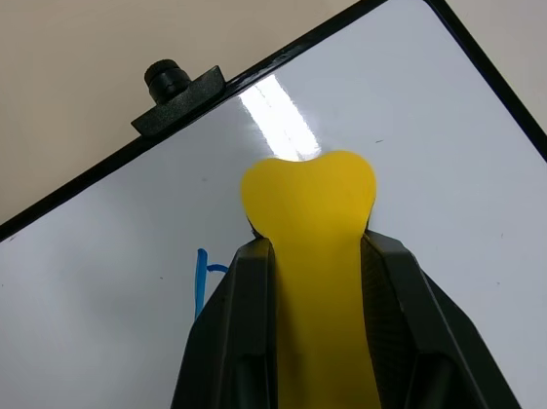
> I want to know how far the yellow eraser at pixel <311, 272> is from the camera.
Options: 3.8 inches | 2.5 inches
3.8 inches
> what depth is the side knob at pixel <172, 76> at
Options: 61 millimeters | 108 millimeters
108 millimeters
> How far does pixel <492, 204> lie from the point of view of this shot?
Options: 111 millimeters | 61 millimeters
111 millimeters
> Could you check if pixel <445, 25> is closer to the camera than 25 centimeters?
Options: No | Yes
Yes
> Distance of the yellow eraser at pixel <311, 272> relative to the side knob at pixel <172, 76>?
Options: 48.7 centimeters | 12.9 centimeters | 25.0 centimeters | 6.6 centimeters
6.6 centimeters
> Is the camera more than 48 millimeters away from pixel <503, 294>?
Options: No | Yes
Yes
